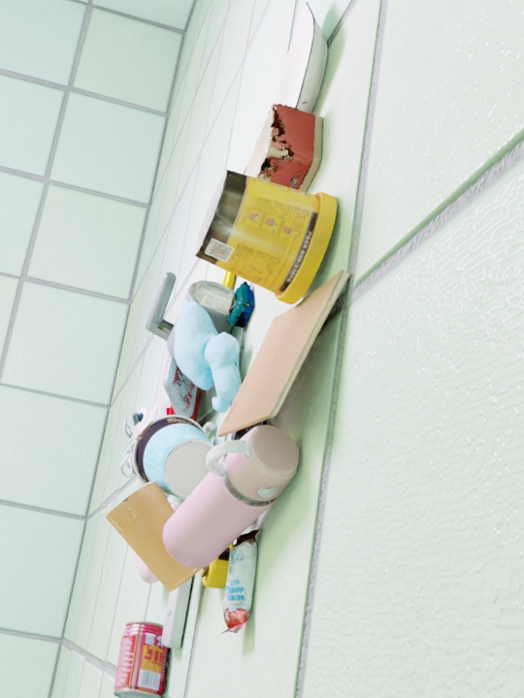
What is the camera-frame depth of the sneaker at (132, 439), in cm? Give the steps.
Opposite edges: (158, 400), (125, 477)
Real size parallel to the image plane ≈ 13.4 cm
Size in pixels = √((158 - 125)² + (477 - 400)²) = 84 px
Focal length ≈ 890 px
Depth = focal length · real size / size in pixels = 890 · 13.4 / 84 = 142.0 cm
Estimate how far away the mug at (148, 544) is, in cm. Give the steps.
Opposite edges: (128, 495), (186, 581)
Real size parallel to the image plane ≈ 12.8 cm
Size in pixels = √((186 - 128)² + (581 - 495)²) = 104 px
Depth = focal length · real size / size in pixels = 890 · 12.8 / 104 = 109.5 cm
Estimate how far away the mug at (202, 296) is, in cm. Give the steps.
Opposite edges: (145, 325), (232, 325)
Real size parallel to the image plane ≈ 12.5 cm
Size in pixels = 232 - 145 = 87 px
Depth = focal length · real size / size in pixels = 890 · 12.5 / 87 = 127.9 cm
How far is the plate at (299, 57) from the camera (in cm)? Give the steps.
Opposite edges: (309, 5), (284, 105)
Real size parallel to the image plane ≈ 12.9 cm
Size in pixels = √((309 - 284)² + (105 - 5)²) = 103 px
Depth = focal length · real size / size in pixels = 890 · 12.9 / 103 = 111.5 cm
